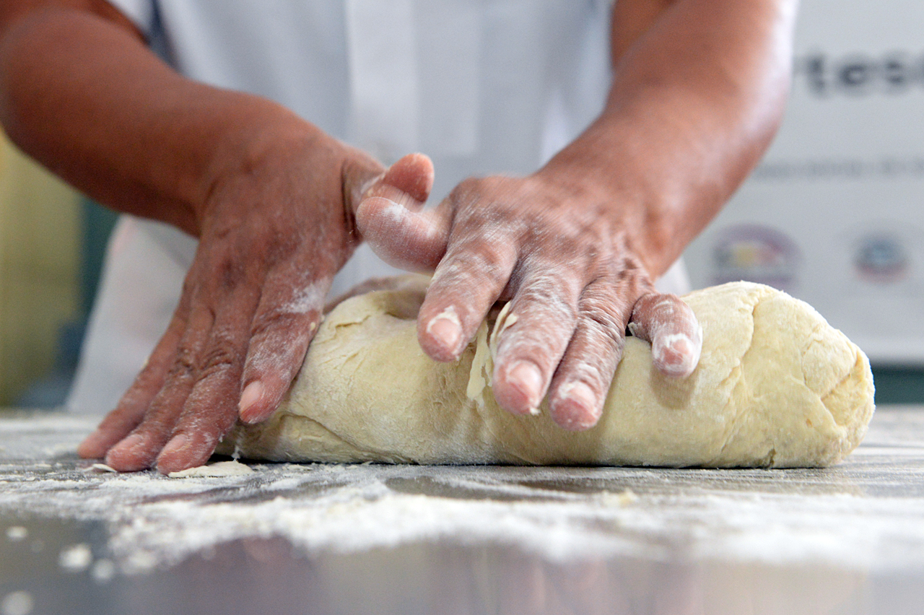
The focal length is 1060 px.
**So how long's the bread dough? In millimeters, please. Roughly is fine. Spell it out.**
Three hundred fifty millimetres

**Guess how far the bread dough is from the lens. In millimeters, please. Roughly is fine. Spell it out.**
Five hundred forty-eight millimetres

